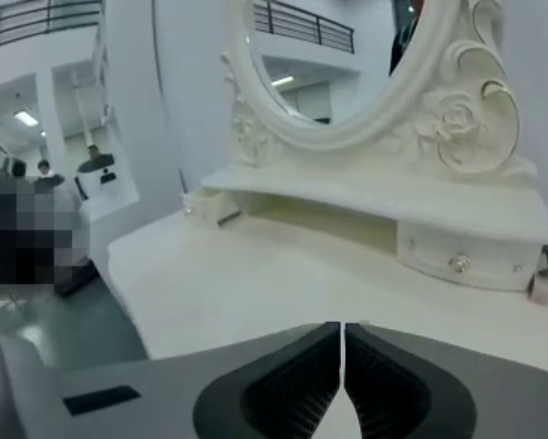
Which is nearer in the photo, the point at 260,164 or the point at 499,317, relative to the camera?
the point at 499,317

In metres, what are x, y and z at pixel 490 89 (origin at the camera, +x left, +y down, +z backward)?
(-0.259, -0.170, -0.173)

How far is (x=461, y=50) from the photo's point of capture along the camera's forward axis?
0.18 meters

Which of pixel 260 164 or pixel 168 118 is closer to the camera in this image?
pixel 260 164

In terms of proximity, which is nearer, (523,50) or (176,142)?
(523,50)

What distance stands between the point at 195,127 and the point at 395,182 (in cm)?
85.6

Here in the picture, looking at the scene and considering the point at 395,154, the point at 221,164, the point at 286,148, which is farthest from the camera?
the point at 221,164

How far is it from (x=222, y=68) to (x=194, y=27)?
32.7 centimetres

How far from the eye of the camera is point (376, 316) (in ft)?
0.72

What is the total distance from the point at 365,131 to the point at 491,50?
8.96 inches

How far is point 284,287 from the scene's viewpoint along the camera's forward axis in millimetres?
313

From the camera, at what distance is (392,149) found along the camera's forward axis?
0.32 m

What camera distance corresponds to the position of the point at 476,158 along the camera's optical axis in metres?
0.22

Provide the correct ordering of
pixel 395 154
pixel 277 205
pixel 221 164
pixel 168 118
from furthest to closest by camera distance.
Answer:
pixel 168 118, pixel 221 164, pixel 277 205, pixel 395 154

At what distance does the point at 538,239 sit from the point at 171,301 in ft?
1.57

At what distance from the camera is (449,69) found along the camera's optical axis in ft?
0.67

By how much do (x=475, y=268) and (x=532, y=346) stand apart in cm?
10.3

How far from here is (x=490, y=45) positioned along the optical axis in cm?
15.0

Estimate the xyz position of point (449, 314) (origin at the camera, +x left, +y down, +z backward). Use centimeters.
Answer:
(-17.6, 10.6, -18.0)

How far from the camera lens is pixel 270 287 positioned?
0.32 m

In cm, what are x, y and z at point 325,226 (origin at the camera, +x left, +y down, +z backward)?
(-9.8, 1.4, -43.9)

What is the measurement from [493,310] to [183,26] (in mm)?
1201

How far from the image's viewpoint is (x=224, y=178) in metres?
0.61
